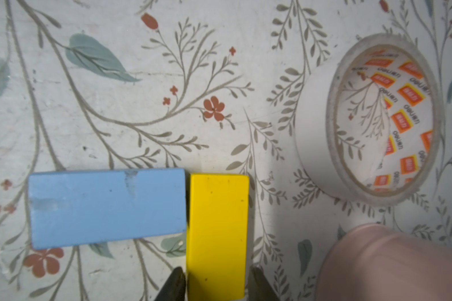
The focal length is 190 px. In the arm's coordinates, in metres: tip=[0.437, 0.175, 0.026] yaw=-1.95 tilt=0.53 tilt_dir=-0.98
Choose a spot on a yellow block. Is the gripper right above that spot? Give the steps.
Yellow block: pixel (218, 237)
Spot straight below the gripper: (218, 276)
Gap right in the picture ≈ -0.001 m
Gap up in the picture ≈ 0.018 m
Picture right, in the arm's axes = (cos(yaw), sin(yaw)) = (cos(-1.95), sin(-1.95)) = (-0.370, -0.929)
Picture up, in the arm's axes = (-sin(yaw), cos(yaw)) = (0.929, -0.370)
Move = gap right × picture right + gap up × picture up = -0.001 × (-0.370, -0.929) + 0.018 × (0.929, -0.370) = (0.017, -0.006) m
New position = tip + move = (0.437, 0.175) + (0.017, -0.006) = (0.454, 0.169) m
Distance to move = √(0.017² + (-0.006)²) = 0.018 m
Lined up (within 0.02 m)? 0.018 < 0.02, so yes
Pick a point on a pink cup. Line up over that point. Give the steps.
Pink cup: pixel (398, 282)
Spot straight below the gripper: (218, 276)
Gap right in the picture ≈ 0.086 m
Gap up in the picture ≈ -0.003 m
Picture right, in the arm's axes = (cos(yaw), sin(yaw)) = (cos(-1.95), sin(-1.95)) = (-0.370, -0.929)
Picture up, in the arm's axes = (-sin(yaw), cos(yaw)) = (0.929, -0.370)
Move = gap right × picture right + gap up × picture up = 0.086 × (-0.370, -0.929) + (-0.003) × (0.929, -0.370) = (-0.035, -0.079) m
New position = tip + move = (0.437, 0.175) + (-0.035, -0.079) = (0.402, 0.096) m
Distance to move = √((-0.035)² + (-0.079)²) = 0.086 m
Already lined up (within 0.02 m)? 0.086 ≥ 0.02, so no
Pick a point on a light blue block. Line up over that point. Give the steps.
Light blue block: pixel (107, 207)
Spot straight below the gripper: (218, 276)
Gap right in the picture ≈ -0.050 m
Gap up in the picture ≈ 0.035 m
Picture right, in the arm's axes = (cos(yaw), sin(yaw)) = (cos(-1.95), sin(-1.95)) = (-0.370, -0.929)
Picture up, in the arm's axes = (-sin(yaw), cos(yaw)) = (0.929, -0.370)
Move = gap right × picture right + gap up × picture up = -0.050 × (-0.370, -0.929) + 0.035 × (0.929, -0.370) = (0.051, 0.034) m
New position = tip + move = (0.437, 0.175) + (0.051, 0.034) = (0.488, 0.209) m
Distance to move = √(0.051² + 0.034²) = 0.061 m
Already lined up (within 0.02 m)? 0.061 ≥ 0.02, so no
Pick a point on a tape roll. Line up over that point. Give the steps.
Tape roll: pixel (368, 118)
Spot straight below the gripper: (218, 276)
Gap right in the picture ≈ 0.116 m
Gap up in the picture ≈ 0.083 m
Picture right, in the arm's axes = (cos(yaw), sin(yaw)) = (cos(-1.95), sin(-1.95)) = (-0.370, -0.929)
Picture up, in the arm's axes = (-sin(yaw), cos(yaw)) = (0.929, -0.370)
Move = gap right × picture right + gap up × picture up = 0.116 × (-0.370, -0.929) + 0.083 × (0.929, -0.370) = (0.034, -0.138) m
New position = tip + move = (0.437, 0.175) + (0.034, -0.138) = (0.471, 0.037) m
Distance to move = √(0.034² + (-0.138)²) = 0.142 m
Already lined up (within 0.02 m)? 0.142 ≥ 0.02, so no
